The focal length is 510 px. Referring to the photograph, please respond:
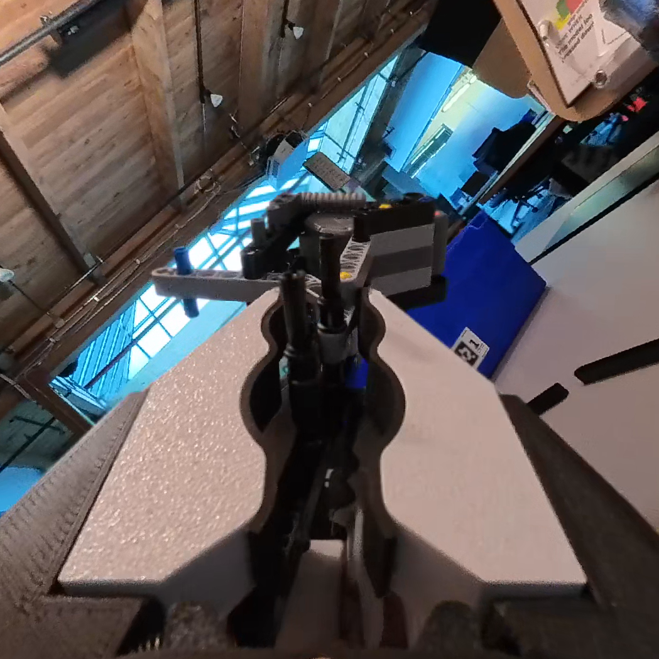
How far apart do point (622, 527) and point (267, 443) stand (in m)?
0.073

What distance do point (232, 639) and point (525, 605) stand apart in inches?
3.50

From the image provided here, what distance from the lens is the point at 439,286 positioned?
0.631 feet

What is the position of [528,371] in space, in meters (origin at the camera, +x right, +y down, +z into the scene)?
(0.154, 0.034, 0.395)

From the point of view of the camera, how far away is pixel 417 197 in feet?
0.558

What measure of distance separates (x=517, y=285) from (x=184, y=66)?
472.5 cm

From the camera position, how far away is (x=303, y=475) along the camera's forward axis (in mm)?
112

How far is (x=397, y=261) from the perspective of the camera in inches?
6.84

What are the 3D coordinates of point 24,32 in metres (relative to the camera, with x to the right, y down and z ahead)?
(-1.800, -1.744, 3.004)

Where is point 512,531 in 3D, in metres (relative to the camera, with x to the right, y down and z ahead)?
(0.025, 0.028, 0.069)

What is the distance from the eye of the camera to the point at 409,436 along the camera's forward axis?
0.084 m

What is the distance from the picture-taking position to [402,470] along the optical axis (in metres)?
0.078

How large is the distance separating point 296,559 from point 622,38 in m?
0.432

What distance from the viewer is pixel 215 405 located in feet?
0.295

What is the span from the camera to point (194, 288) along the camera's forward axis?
165mm

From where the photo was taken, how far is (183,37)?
417.7 cm
